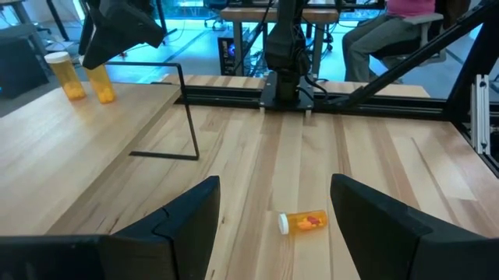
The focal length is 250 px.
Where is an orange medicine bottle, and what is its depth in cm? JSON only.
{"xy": [306, 221], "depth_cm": 34.3}
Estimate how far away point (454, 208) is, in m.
0.37
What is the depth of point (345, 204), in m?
0.09
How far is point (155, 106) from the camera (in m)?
0.34
